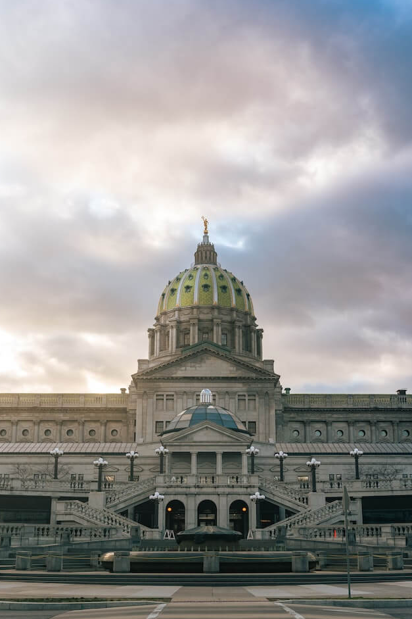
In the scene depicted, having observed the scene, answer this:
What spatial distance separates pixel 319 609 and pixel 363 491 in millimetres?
47458

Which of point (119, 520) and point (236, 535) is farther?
point (119, 520)

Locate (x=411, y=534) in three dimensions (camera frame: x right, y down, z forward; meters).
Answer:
(13.18, 14.42, 48.10)

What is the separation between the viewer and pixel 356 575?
33505 mm

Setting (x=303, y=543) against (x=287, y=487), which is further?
(x=287, y=487)

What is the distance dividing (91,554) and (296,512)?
32927mm

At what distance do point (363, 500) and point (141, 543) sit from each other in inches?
1009

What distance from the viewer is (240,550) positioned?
4313 centimetres

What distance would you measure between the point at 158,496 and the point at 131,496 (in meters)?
3.47

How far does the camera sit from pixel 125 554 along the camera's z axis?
35.9 m

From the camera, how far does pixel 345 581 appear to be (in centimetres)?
3266

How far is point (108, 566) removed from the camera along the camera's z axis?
117ft

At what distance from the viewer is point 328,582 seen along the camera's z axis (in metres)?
32.4

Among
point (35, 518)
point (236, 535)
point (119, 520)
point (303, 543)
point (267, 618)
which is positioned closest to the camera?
point (267, 618)

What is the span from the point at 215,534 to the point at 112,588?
39.6 feet

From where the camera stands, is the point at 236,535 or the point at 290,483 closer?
the point at 236,535

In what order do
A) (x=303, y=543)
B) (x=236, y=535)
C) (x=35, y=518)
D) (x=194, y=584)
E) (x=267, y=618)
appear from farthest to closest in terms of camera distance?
(x=35, y=518), (x=303, y=543), (x=236, y=535), (x=194, y=584), (x=267, y=618)

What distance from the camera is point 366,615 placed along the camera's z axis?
22191 millimetres

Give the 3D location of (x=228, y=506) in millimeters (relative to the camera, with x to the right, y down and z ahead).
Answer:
(2201, 18827, 71816)

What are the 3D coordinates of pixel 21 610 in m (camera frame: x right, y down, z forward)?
(-6.19, 10.07, 25.14)

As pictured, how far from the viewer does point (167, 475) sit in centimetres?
7306

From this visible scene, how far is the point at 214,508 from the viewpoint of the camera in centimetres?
7350

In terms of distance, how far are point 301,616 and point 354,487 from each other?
50.3 meters
